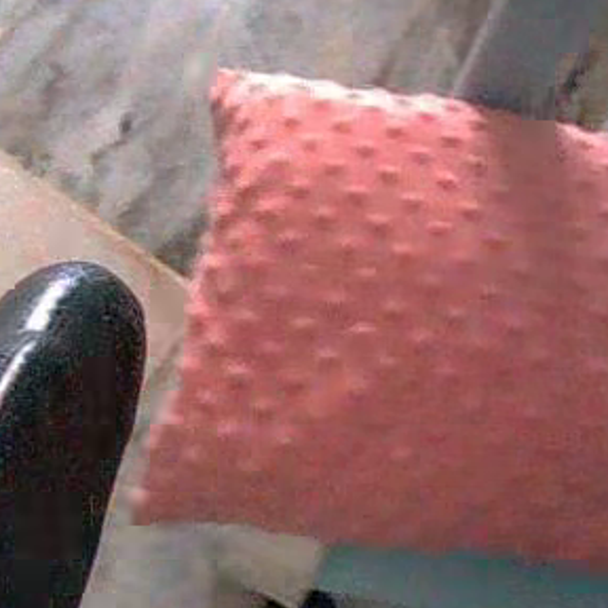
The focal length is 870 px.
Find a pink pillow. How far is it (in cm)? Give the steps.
Position in the image: (440, 288)
Edges: (523, 558), (582, 132)
Apparent span = sqrt((582 - 523)^2 + (558 - 132)^2) = 430 px
Physical span: about 21.3 cm
Depth = focal length * physical span / apparent span = 870 * 21.3 / 430 = 43.1 cm
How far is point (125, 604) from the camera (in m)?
0.663
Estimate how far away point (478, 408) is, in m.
0.390
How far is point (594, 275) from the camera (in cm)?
41.0
